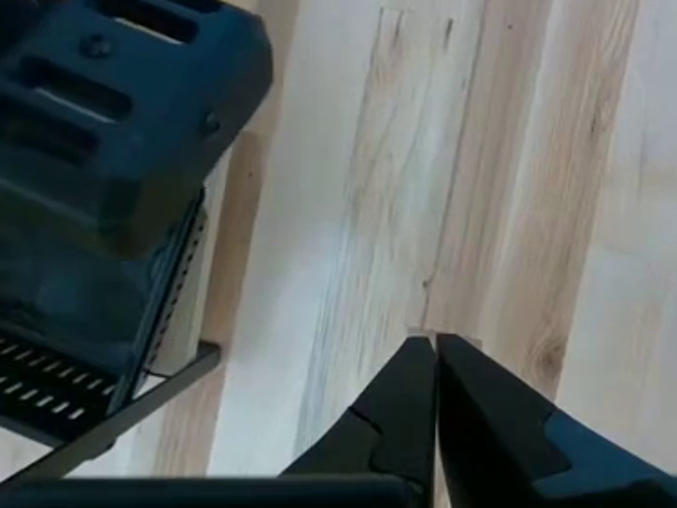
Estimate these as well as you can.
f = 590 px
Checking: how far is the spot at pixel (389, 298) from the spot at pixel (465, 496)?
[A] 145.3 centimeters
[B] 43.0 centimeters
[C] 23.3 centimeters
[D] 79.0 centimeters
C
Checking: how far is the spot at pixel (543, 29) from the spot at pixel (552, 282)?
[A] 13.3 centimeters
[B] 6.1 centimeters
A
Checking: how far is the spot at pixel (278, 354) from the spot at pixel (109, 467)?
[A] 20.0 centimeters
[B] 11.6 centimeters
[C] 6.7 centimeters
B
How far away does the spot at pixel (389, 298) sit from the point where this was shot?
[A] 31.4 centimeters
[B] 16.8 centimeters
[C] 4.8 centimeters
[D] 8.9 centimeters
A
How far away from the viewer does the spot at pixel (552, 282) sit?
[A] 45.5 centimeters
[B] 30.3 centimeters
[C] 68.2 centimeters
B
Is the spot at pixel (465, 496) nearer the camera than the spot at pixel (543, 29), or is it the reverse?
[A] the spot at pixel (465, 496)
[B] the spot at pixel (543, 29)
A
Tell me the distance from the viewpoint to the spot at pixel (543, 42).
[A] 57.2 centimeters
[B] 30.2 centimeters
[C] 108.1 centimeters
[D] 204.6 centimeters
B
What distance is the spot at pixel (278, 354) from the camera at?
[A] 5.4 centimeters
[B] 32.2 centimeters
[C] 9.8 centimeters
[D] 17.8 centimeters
B
